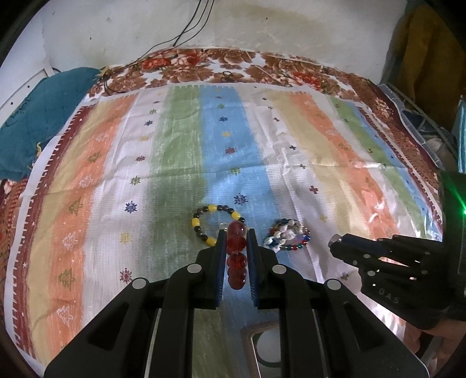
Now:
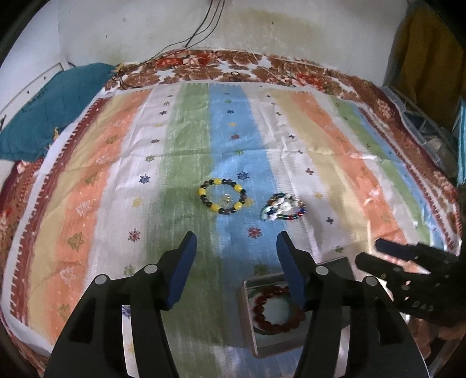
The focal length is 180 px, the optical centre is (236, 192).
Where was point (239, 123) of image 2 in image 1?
[234, 133]
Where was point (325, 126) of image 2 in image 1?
[326, 131]
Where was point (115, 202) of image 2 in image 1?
[102, 236]
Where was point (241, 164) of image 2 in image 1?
[238, 185]
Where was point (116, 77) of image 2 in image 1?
[100, 82]
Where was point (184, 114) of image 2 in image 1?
[173, 125]
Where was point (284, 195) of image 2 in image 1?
[288, 222]
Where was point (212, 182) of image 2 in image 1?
[206, 209]
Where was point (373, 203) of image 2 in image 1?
[378, 218]
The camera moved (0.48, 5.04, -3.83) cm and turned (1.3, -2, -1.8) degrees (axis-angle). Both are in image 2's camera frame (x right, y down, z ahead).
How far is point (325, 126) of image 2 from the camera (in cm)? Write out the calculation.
Match in image 1: (326, 131)
Lens distortion: too large to triangulate
Depth by eye ~ 49.7 cm
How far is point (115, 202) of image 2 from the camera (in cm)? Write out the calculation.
Match in image 1: (102, 236)
Lens distortion: too large to triangulate
Depth by eye ~ 26.6 cm
